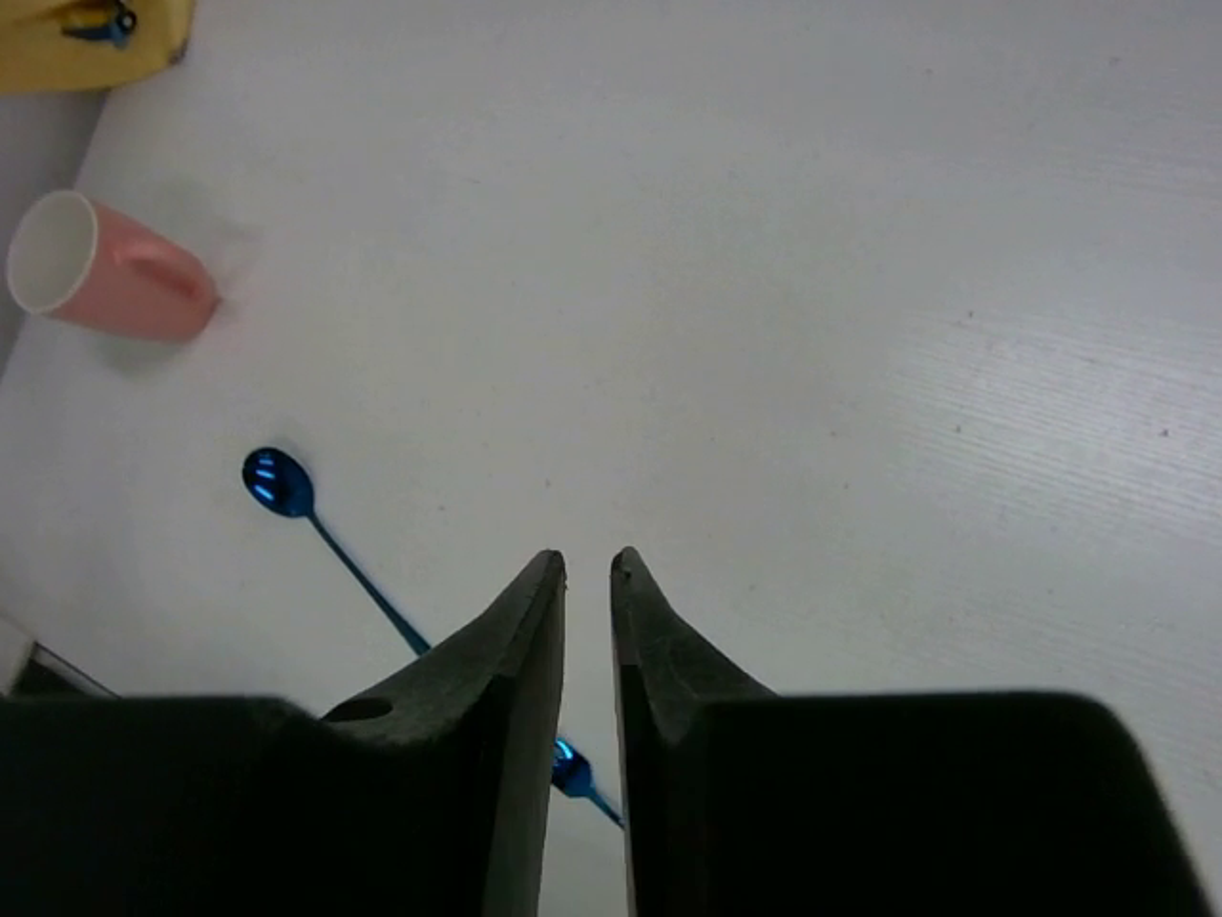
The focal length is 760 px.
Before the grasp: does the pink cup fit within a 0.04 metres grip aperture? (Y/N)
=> N
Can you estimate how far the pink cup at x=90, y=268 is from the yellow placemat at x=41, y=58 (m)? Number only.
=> 0.288
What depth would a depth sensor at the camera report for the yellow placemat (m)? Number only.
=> 0.606
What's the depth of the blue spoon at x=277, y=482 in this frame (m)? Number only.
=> 0.488
